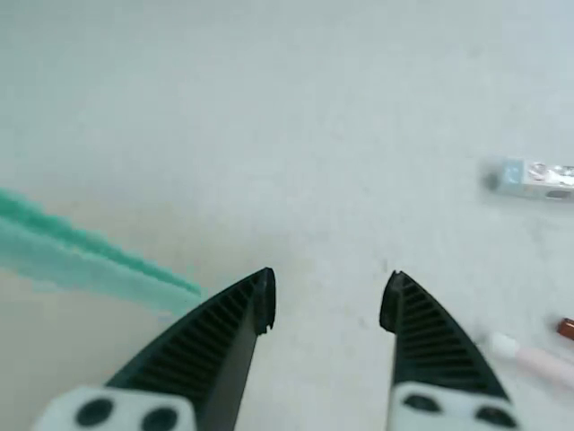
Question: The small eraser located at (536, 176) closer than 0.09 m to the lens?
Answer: Nope.

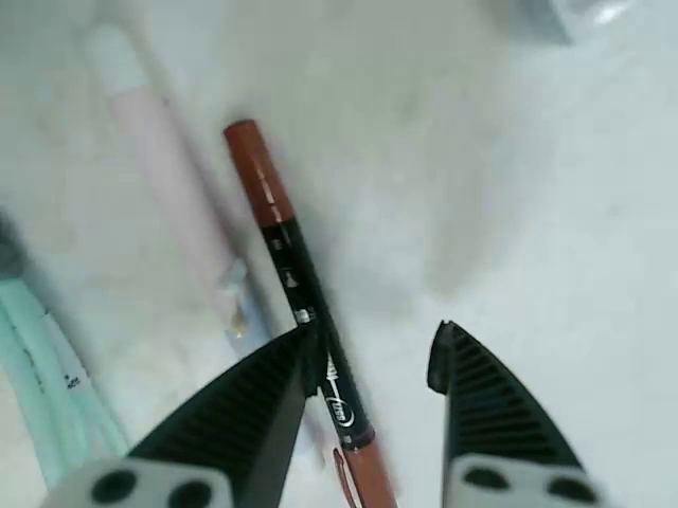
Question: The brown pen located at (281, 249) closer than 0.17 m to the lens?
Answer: Yep.

